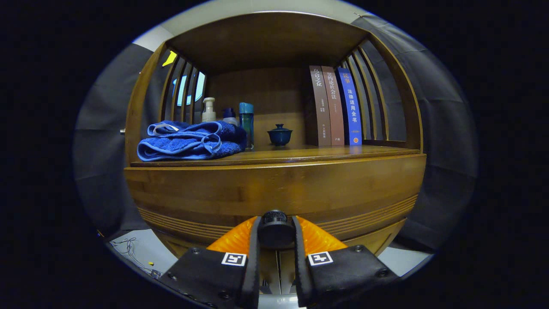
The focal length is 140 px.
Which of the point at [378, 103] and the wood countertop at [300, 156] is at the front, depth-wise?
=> The wood countertop at [300, 156] sits closer.
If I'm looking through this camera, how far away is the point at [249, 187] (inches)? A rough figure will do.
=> It's roughly 6 in from the lens.
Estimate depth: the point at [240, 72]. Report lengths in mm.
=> 451 mm or so.
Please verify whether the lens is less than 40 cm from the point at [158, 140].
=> yes
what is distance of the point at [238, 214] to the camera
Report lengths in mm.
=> Approximately 152 mm.
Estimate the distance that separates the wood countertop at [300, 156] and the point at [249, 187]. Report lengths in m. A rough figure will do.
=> My estimate is 0.07 m.
